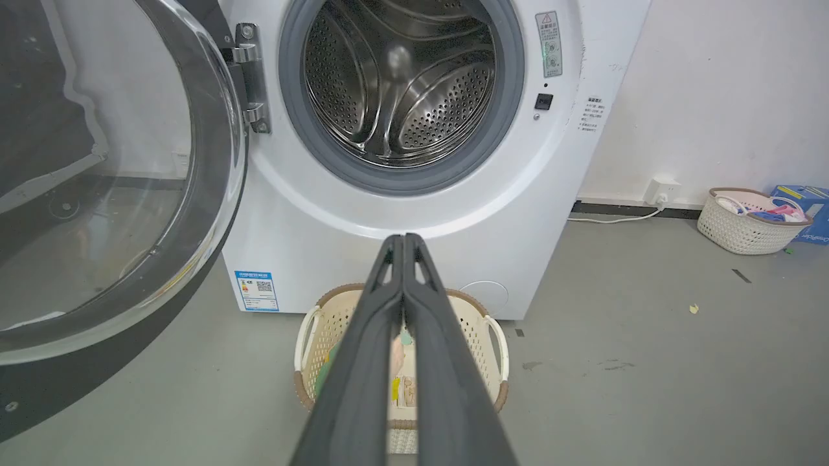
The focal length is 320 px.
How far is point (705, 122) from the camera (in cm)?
98.8
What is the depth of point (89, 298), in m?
0.262
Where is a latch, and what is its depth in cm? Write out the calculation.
Position in the image: (246, 54)
Edges: (241, 23), (256, 131)
Size in the image = √((256 - 241)² + (131 - 23)²) = 109 px
True size ≈ 13.7 cm
Distance = focal length · true size / size in the image = 320 · 13.7 / 109 = 40.2 cm
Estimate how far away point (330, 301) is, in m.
0.541
